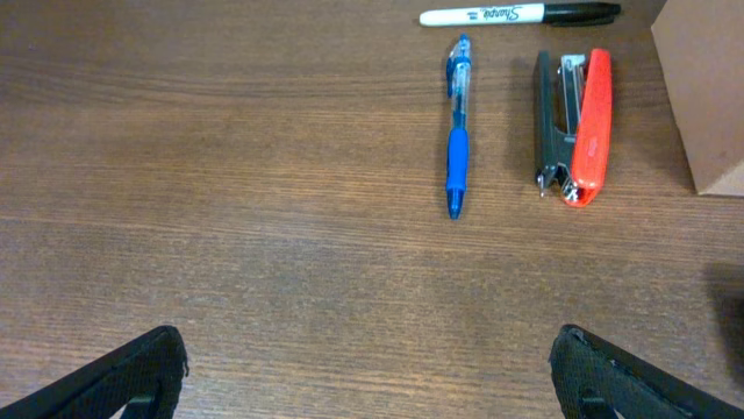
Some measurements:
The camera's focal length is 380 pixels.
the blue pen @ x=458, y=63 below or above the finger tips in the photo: above
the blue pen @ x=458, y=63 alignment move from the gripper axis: 0.06 metres right / 0.05 metres up
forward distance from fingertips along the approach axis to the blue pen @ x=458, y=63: 0.20 metres
